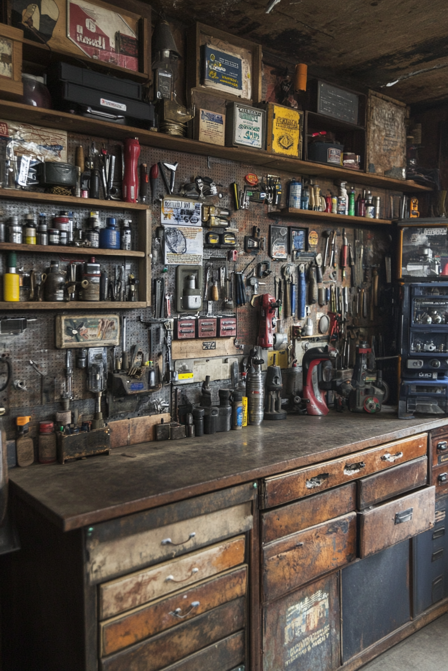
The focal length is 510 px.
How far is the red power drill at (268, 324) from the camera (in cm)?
287.7
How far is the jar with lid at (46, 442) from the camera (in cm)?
208.6
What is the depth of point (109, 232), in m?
2.301
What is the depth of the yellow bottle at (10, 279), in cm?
204.7
